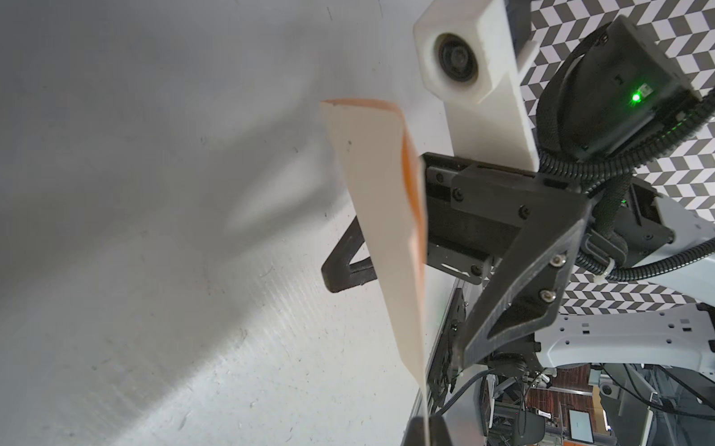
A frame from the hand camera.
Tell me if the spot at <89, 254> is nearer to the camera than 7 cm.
no
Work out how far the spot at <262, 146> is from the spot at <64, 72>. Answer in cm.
8.1 cm
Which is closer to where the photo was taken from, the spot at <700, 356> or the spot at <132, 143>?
the spot at <132, 143>
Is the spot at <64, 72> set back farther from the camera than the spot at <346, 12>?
no
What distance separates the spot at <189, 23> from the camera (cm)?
15.5 cm
